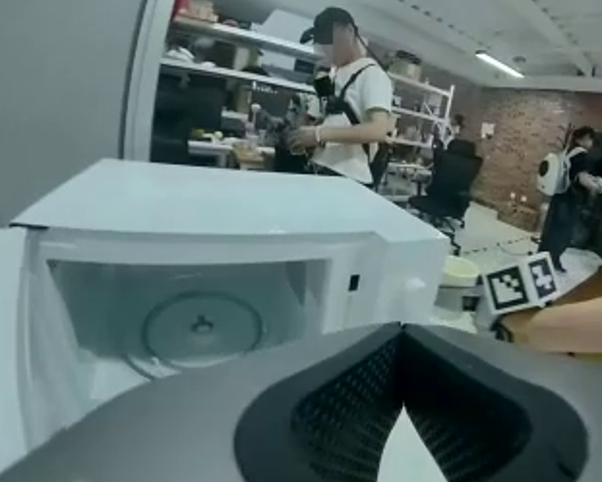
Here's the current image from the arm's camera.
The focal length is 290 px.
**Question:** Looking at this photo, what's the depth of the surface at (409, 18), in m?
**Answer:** About 3.121 metres

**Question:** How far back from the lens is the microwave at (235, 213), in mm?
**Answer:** About 340 millimetres

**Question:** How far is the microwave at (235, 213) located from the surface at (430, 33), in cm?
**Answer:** About 473.6 centimetres

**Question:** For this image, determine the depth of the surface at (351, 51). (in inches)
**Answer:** About 45.5 inches

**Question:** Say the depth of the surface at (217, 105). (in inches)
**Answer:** About 102.5 inches

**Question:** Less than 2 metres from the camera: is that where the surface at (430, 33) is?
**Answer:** No

